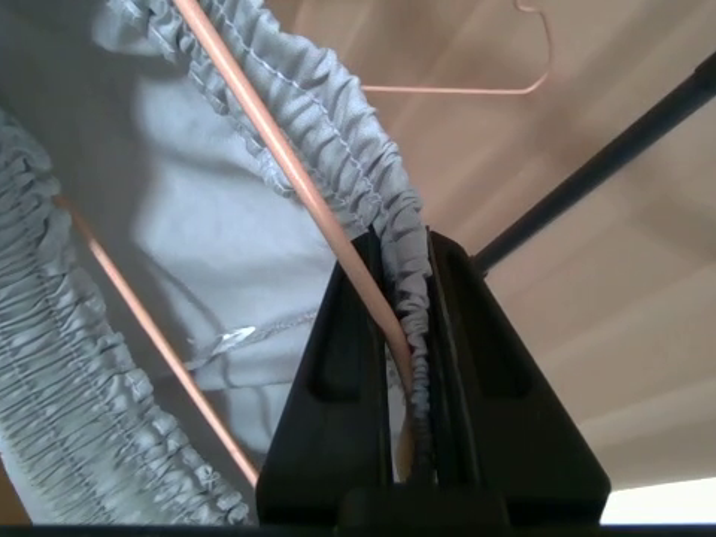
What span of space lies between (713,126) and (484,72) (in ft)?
0.770

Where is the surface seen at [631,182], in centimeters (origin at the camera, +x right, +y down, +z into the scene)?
(31.9, -10.0, 55.5)

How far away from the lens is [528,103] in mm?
512

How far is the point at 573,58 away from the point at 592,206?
20.6cm

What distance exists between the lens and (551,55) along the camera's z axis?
0.464 m

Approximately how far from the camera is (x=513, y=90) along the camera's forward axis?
0.503 m

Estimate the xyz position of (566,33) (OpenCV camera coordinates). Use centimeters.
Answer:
(19.4, -21.9, 44.5)

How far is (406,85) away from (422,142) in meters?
0.076

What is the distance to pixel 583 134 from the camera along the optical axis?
0.524 metres

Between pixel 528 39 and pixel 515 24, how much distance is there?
0.020 meters

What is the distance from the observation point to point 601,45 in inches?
17.48

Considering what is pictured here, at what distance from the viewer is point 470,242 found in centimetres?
70.9

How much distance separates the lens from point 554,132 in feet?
1.740

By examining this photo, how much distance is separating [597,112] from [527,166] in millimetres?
100

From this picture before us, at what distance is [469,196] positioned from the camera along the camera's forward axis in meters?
0.642

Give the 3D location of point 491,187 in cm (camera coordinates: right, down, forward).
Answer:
(17.2, -10.4, 61.9)

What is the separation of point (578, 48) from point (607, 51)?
0.027m

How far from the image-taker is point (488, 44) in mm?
476
